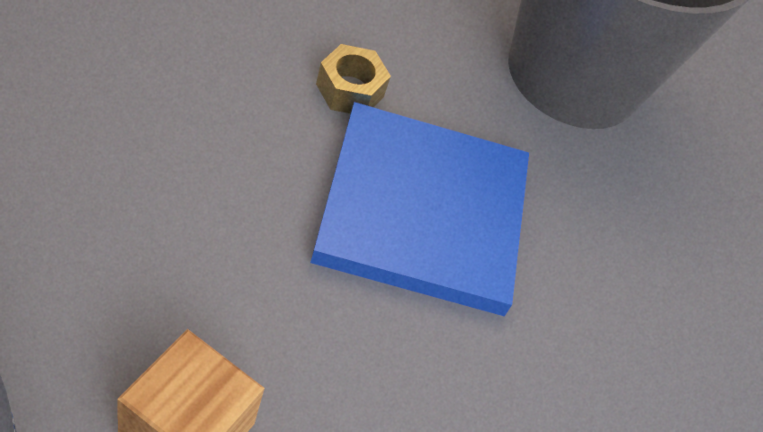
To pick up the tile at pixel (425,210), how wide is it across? Somewhere near 3.0 in.
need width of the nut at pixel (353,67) I'd put it at 1.1 in.
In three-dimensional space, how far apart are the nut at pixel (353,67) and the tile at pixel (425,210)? Roughly 3.1 in.
